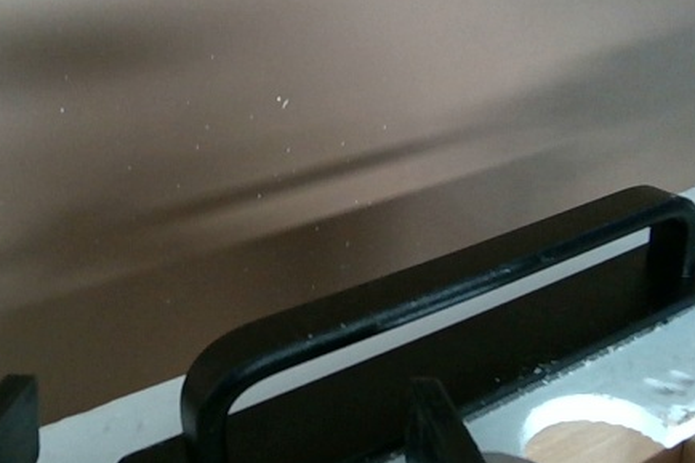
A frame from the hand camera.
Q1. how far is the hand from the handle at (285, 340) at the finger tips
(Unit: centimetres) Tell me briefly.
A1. The straight-line distance between the gripper tips and the handle at (285, 340) is 2.7 cm.

